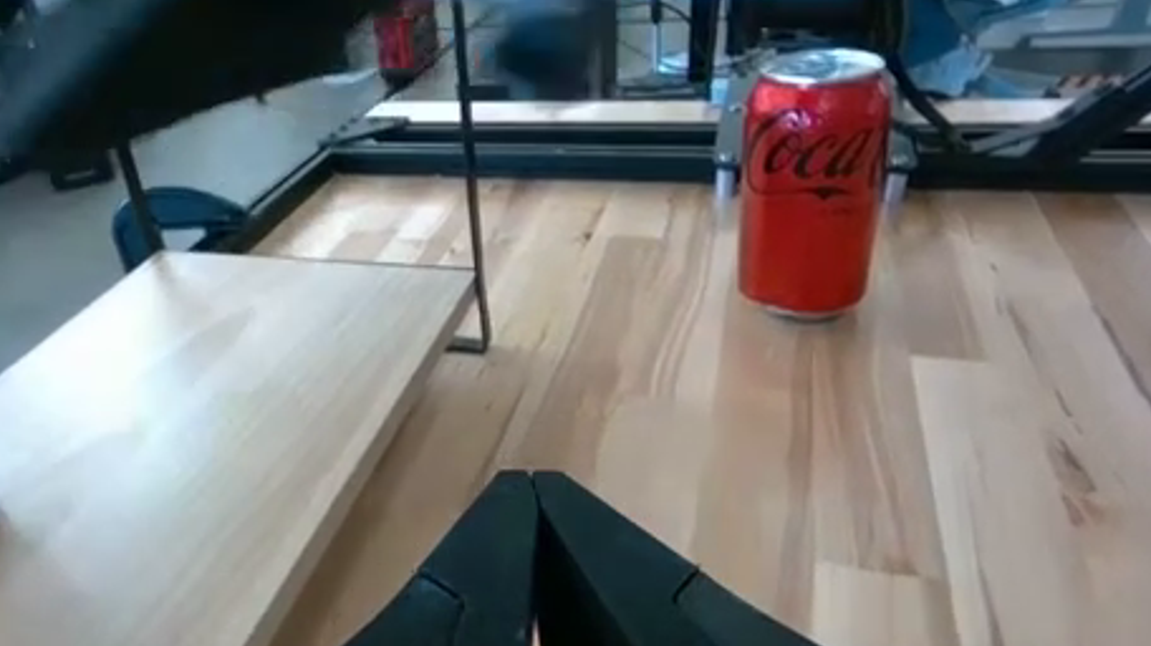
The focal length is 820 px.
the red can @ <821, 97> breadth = 6.3 centimetres
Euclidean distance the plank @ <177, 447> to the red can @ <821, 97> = 31.2 centimetres
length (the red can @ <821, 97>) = 12.8 centimetres
